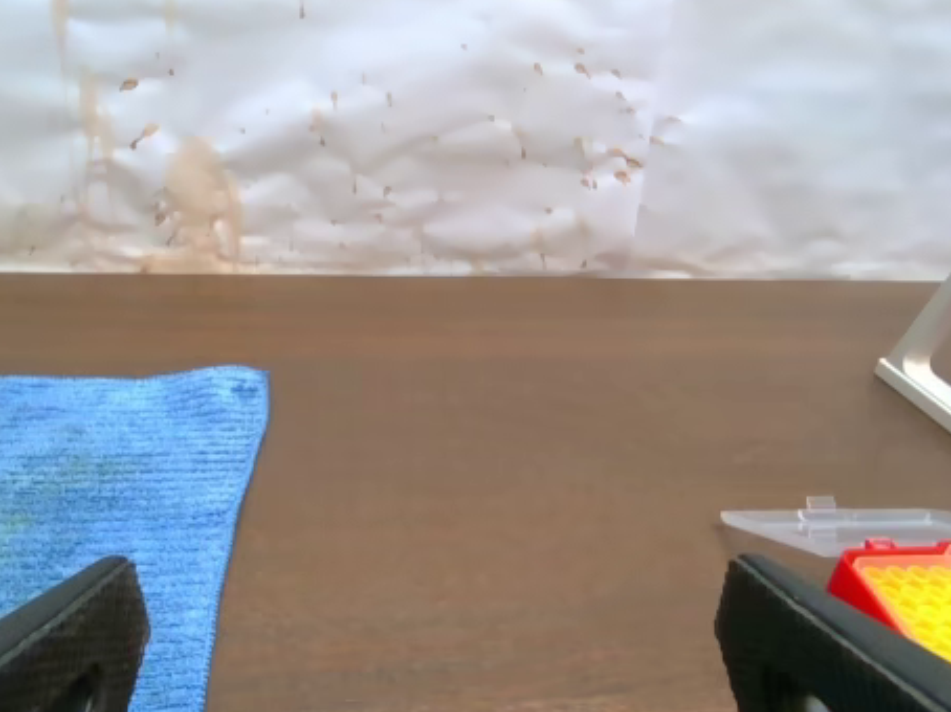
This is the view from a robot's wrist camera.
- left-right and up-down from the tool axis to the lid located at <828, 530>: 20 cm right, then 17 cm down
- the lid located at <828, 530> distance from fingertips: 34 cm
